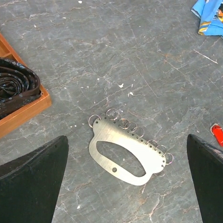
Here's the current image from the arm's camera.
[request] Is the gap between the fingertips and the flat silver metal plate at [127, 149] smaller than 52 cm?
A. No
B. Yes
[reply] B. Yes
